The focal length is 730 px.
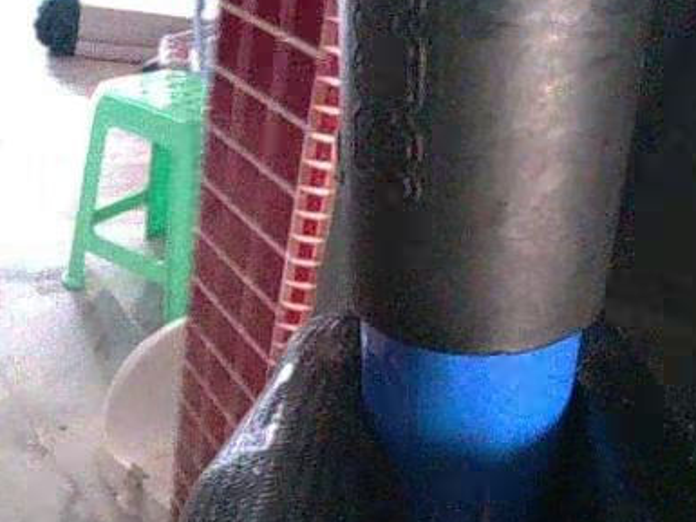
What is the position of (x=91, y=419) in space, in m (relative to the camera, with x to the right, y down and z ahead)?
(-0.408, 0.254, 1.173)

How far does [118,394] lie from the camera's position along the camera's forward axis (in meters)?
1.088

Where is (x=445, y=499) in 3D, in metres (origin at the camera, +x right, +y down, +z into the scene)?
(0.009, 0.023, 0.070)

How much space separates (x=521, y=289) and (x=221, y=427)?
665 mm

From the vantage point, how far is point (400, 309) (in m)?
0.063

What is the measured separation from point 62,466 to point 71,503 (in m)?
0.072

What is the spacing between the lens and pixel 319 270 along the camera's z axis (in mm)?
563

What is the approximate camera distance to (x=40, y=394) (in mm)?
1202

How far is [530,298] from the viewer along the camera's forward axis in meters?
0.061

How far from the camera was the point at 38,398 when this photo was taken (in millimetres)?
1193

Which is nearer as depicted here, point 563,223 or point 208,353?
point 563,223

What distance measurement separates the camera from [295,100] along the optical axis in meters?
0.522

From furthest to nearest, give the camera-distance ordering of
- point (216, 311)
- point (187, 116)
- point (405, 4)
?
point (187, 116)
point (216, 311)
point (405, 4)

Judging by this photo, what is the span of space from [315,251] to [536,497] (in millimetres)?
483

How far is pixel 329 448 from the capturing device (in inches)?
2.52

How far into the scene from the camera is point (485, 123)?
57 mm

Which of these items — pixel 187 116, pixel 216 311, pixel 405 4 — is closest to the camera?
pixel 405 4

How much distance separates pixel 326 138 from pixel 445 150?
466 millimetres

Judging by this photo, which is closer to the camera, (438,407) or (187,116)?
(438,407)

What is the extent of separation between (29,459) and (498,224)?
1.167 metres

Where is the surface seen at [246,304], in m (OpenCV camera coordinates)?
(-0.086, 0.037, 0.629)

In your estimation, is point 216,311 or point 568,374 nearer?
point 568,374
